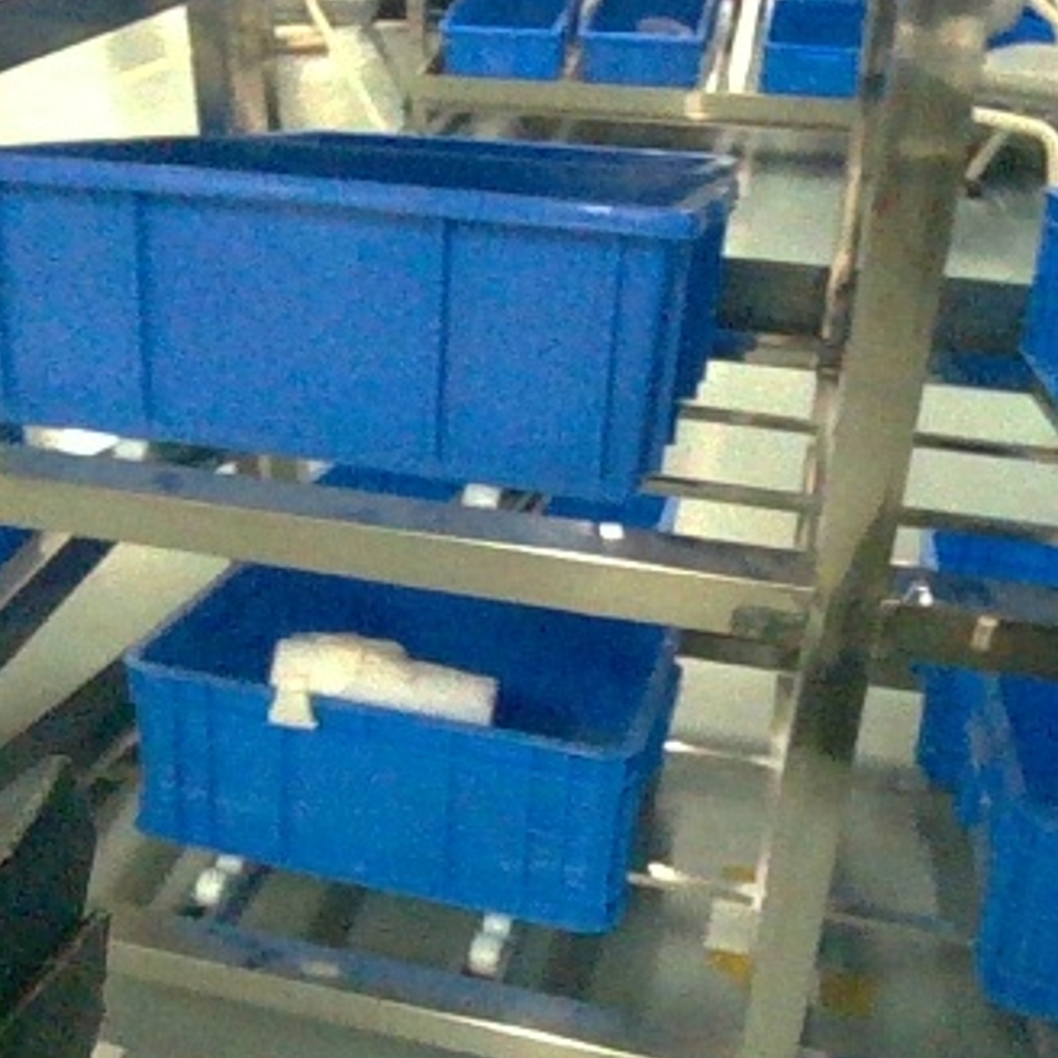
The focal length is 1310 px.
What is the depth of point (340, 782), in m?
1.017
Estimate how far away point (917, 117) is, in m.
0.571
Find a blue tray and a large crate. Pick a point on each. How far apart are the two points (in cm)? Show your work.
Blue tray: at (437, 308), depth ≈ 74.1 cm
Large crate: at (501, 820), depth ≈ 99.5 cm
Offset in the image plane ≈ 35.3 cm
Depth offset = 99.5 - 74.1 = 25.4 cm
Straight-line distance = √(offset in the image plane² + depth offset²) = √(35.3² + 25.4²) = 43.5 cm
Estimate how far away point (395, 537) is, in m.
0.740
